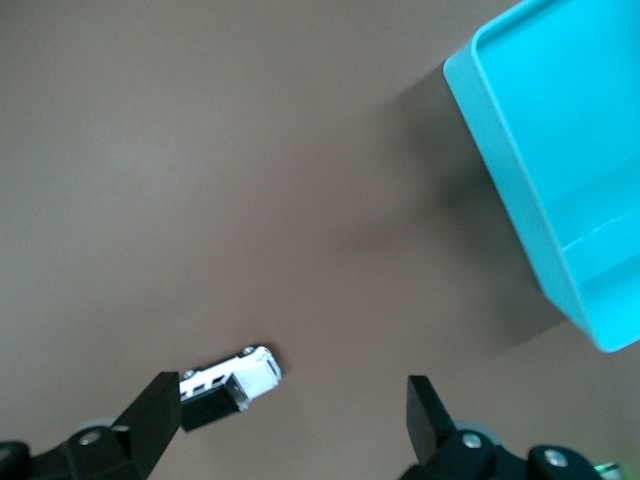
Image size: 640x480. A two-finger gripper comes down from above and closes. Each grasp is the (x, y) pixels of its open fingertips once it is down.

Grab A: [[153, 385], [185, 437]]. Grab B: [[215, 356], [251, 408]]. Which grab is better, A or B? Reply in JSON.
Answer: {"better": "B", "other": "misses"}

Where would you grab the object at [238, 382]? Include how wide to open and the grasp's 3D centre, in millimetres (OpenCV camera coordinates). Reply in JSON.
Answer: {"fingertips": [[215, 352], [242, 412]], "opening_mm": 88, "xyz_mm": [-110, 168, 456]}

